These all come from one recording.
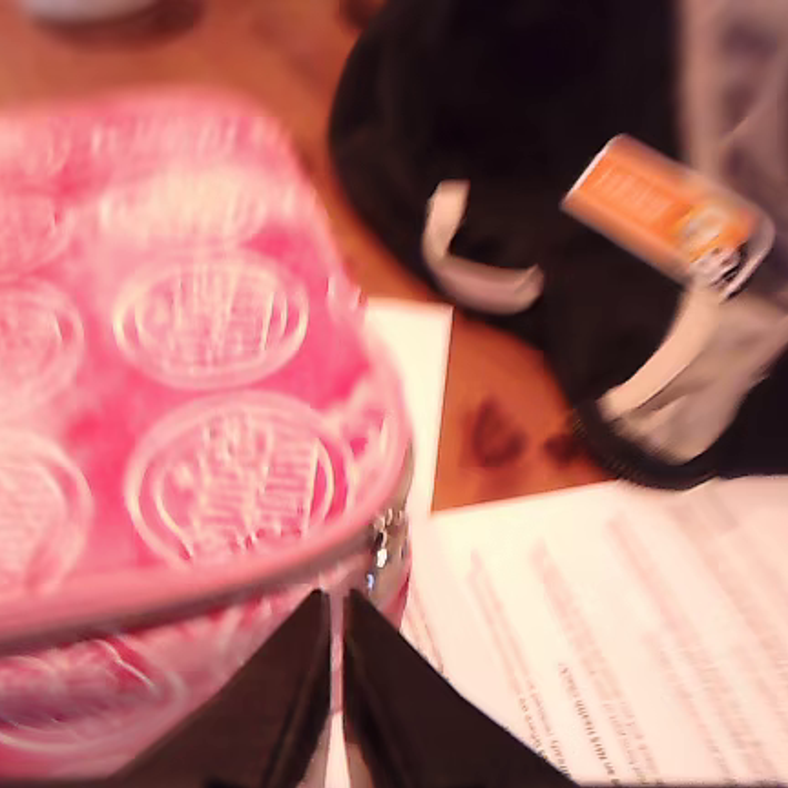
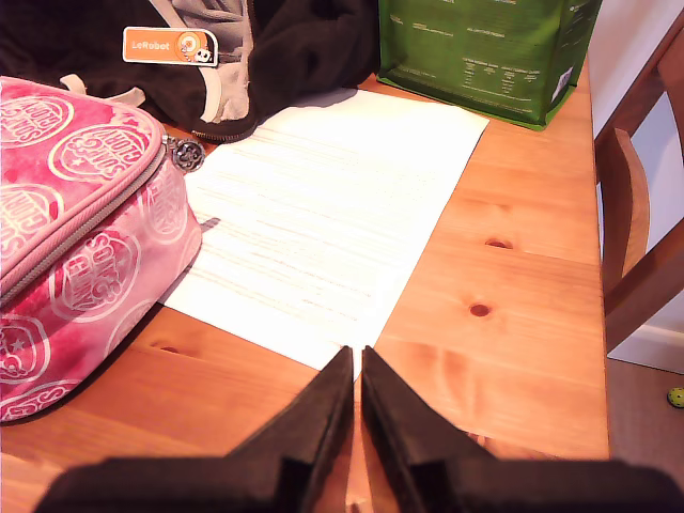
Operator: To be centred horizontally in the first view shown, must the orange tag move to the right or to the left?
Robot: left
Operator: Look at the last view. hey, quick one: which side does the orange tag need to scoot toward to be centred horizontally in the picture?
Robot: right
